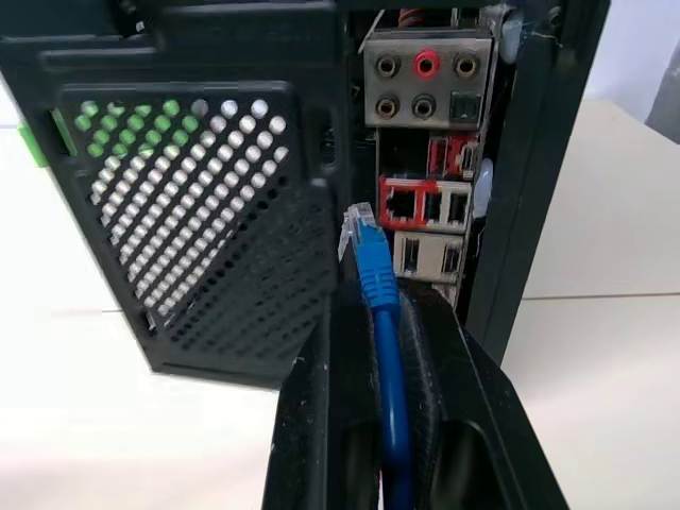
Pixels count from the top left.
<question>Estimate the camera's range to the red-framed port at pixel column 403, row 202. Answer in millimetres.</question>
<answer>The camera is 155 mm from the red-framed port at pixel column 403, row 202.</answer>
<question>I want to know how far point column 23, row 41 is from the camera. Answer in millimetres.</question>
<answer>138 mm.</answer>
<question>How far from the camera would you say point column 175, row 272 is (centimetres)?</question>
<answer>I'd estimate 19.2 cm.</answer>
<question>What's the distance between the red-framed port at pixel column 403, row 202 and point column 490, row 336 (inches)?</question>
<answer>They're about 3.0 in apart.</answer>
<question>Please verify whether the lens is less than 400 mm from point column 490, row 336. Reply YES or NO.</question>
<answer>YES</answer>
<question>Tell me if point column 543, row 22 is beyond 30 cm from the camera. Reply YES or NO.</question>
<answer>NO</answer>
